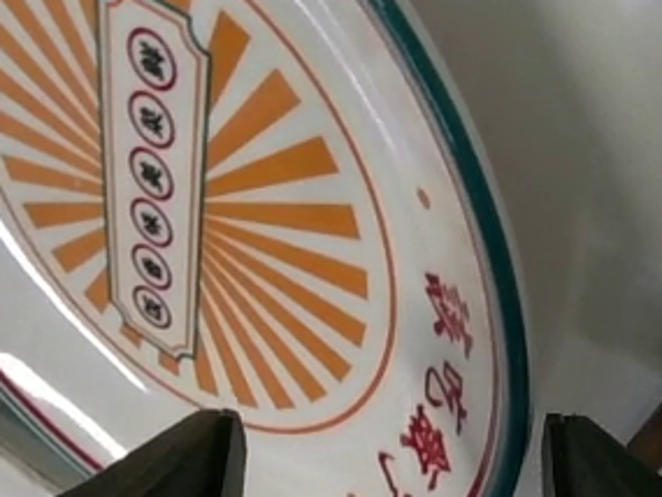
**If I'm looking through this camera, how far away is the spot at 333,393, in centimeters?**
I'd say 20.1 cm.

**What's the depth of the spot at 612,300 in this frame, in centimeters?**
Depth: 14.8 cm.

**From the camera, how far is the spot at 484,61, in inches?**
The camera is 5.5 in from the spot at 484,61.

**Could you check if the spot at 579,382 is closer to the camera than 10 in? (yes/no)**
Yes

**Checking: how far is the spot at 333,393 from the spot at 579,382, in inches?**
2.4 in or so.

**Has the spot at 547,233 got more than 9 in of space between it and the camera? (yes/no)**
No

